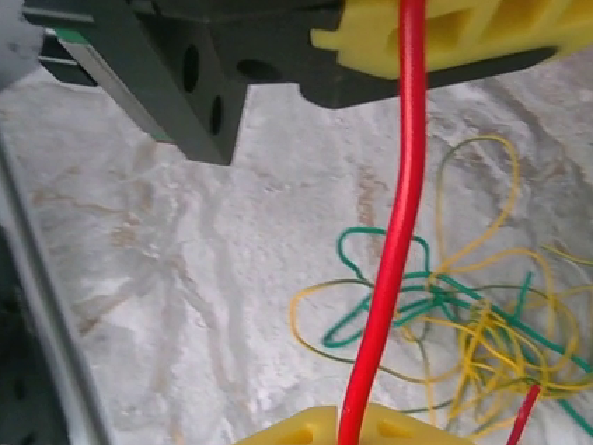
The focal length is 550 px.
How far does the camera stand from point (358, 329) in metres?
0.31

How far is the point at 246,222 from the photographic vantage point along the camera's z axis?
1.229 feet

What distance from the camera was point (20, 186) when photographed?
0.46 meters

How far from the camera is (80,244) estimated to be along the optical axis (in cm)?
40.8

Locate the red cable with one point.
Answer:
(398, 214)

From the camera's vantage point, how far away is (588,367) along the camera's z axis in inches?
10.46

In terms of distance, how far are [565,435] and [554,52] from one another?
0.790ft

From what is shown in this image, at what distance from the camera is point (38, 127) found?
49.0 cm

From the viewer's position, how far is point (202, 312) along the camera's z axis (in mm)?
350

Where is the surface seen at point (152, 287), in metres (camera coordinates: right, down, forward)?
(-0.095, 0.043, 0.371)

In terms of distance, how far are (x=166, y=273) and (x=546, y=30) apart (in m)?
0.33

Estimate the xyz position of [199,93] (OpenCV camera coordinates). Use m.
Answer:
(-0.014, -0.018, 0.079)

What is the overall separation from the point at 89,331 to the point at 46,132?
0.20 metres

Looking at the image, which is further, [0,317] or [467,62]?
[0,317]

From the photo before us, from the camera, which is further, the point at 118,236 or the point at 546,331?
the point at 118,236

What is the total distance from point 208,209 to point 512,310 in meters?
0.21

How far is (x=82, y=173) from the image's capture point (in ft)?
1.46

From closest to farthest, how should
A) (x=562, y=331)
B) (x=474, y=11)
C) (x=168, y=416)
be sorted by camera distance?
(x=474, y=11)
(x=562, y=331)
(x=168, y=416)
